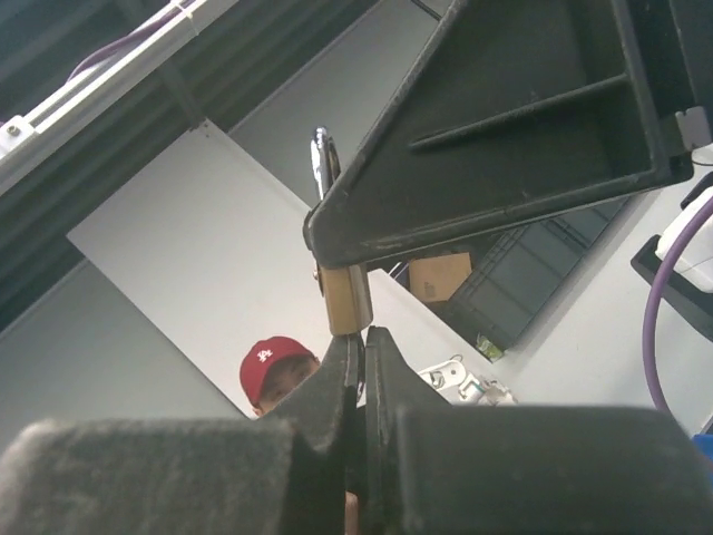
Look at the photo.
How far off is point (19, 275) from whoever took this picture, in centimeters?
The depth is 229.0 cm.

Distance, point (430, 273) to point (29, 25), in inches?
That's roughly 74.0 in.

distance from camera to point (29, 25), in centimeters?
175.5 cm, roughly.

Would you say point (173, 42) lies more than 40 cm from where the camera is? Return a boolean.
True

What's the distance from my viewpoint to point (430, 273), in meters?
Looks like 2.368 m.

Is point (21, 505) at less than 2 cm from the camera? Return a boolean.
False

